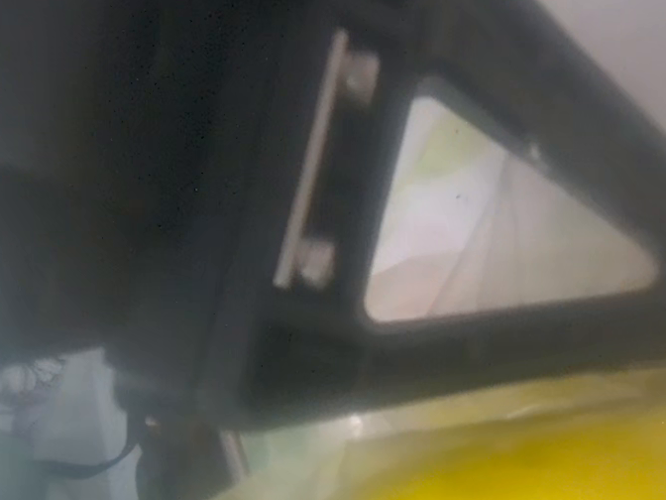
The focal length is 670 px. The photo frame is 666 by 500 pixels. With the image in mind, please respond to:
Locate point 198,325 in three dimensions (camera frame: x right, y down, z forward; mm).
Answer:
(-16, 9, 84)

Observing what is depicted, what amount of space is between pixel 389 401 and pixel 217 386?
0.97 inches

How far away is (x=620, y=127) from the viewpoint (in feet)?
0.314

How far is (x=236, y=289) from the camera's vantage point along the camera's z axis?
0.274ft

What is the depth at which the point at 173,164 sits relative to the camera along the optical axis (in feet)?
0.273

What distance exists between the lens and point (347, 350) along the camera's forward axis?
0.294ft

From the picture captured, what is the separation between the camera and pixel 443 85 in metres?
0.096

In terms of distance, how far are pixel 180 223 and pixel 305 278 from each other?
0.054 ft

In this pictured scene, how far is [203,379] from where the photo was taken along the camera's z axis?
8.3cm

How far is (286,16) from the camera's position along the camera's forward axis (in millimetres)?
85

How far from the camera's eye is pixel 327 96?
0.088 m

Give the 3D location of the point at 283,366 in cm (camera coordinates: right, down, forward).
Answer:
(-0.6, 1.4, 8.7)

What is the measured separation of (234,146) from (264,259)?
13 millimetres

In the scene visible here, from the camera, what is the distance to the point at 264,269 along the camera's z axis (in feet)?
0.274

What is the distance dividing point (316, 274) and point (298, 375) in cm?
1.3

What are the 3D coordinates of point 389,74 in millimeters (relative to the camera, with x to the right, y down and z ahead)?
(8, -22, 92)

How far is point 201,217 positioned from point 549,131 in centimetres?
5.1

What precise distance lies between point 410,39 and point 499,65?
0.013 meters
